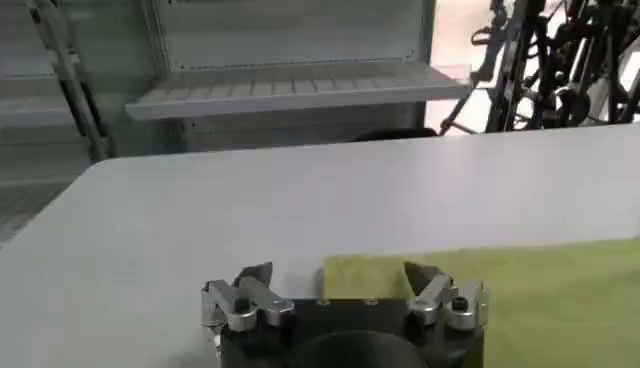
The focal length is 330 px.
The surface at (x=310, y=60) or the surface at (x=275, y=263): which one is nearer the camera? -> The surface at (x=275, y=263)
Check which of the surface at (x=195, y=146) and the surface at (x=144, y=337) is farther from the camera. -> The surface at (x=195, y=146)
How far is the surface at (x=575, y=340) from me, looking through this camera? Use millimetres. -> 183 mm
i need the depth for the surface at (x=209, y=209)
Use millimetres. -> 306 mm
